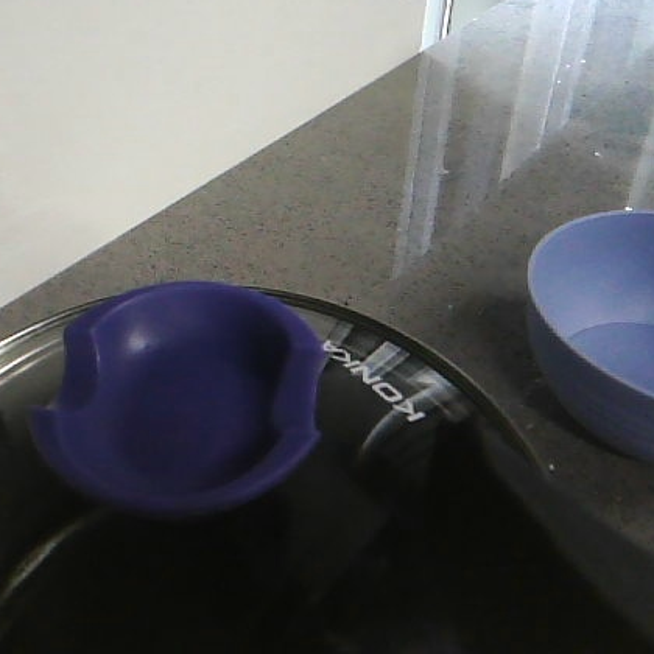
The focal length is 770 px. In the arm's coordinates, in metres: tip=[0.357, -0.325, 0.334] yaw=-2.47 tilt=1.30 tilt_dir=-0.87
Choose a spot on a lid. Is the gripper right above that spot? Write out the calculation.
Lid: at (396, 405)
Where the gripper would land: below the image
Error right in the image ≈ 0.041 m
Error up in the image ≈ 0.059 m
Image right, in the arm's axes = (cos(yaw), sin(yaw)) = (cos(-2.47), sin(-2.47)) = (-0.783, -0.622)
Image up, in the arm's axes = (-sin(yaw), cos(yaw)) = (0.622, -0.783)
Move = error right × image right + error up × image up = 0.041 × (-0.783, -0.622) + 0.059 × (0.622, -0.783) = (0.005, -0.072) m
Goal = tip + move = (0.357, -0.325) + (0.005, -0.072) = (0.362, -0.397) m
Distance to move = √(0.005² + (-0.072)²) = 0.072 m
Lined up (within 0.02 m)? 0.072 ≥ 0.02, so no
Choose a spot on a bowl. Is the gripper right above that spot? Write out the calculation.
Bowl: at (637, 329)
Where the gripper would land: below the image
Error right in the image ≈ 0.211 m
Error up in the image ≈ 0.236 m
Image right, in the arm's axes = (cos(yaw), sin(yaw)) = (cos(-2.47), sin(-2.47)) = (-0.783, -0.622)
Image up, in the arm's axes = (-sin(yaw), cos(yaw)) = (0.622, -0.783)
Move = error right × image right + error up × image up = 0.211 × (-0.783, -0.622) + 0.236 × (0.622, -0.783) = (-0.018, -0.316) m
Goal = tip + move = (0.357, -0.325) + (-0.018, -0.316) = (0.339, -0.641) m
Distance to move = √((-0.018)² + (-0.316)²) = 0.317 m
Lined up (within 0.02 m)? 0.317 ≥ 0.02, so no
